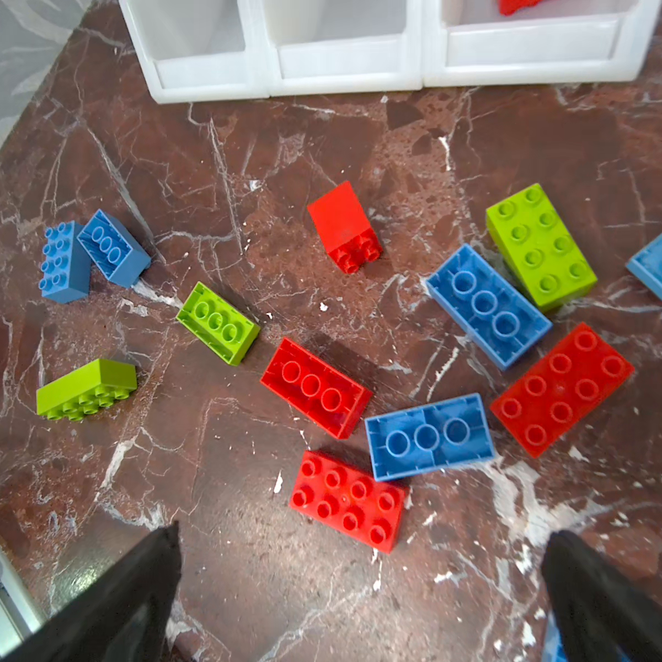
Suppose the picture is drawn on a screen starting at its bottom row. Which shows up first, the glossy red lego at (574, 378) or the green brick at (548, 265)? The glossy red lego.
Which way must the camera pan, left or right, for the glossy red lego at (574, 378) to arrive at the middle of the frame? Right.
